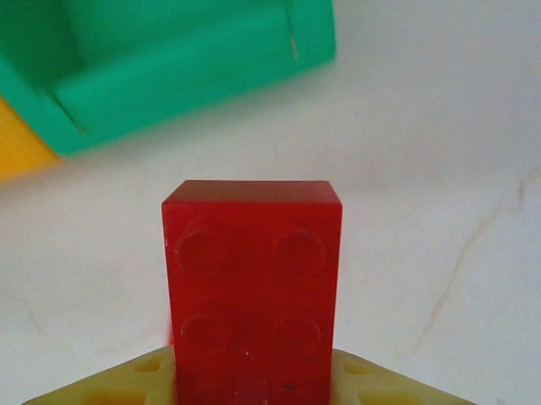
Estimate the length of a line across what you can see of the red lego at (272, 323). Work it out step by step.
Actual span ~ 3.0 cm
Opposite edges: (172, 323), (332, 323)
Apparent span = 332 - 172 = 160 px
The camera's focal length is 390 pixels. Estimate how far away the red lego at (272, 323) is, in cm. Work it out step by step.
Depth = focal length * actual span / apparent span = 390 * 3.0 / 160 = 7.3 cm
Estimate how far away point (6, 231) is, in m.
0.203
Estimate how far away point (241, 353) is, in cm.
7.3
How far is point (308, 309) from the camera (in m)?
0.070
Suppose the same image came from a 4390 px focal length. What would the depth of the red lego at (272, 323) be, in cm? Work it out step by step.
Depth = focal length * actual span / apparent span = 4390 * 3.0 / 160 = 82.3 cm
